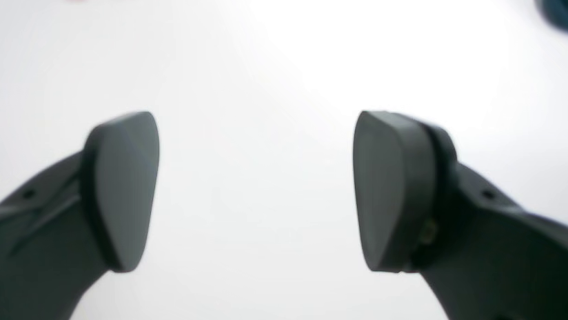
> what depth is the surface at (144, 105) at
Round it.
11 in.
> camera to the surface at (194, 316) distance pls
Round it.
8 in.
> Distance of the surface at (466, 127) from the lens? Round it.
9 in.
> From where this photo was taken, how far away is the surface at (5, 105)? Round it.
12 in.
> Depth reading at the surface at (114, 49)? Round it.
12 in.
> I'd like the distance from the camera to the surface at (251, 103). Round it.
10 in.
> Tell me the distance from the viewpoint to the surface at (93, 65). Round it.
12 in.
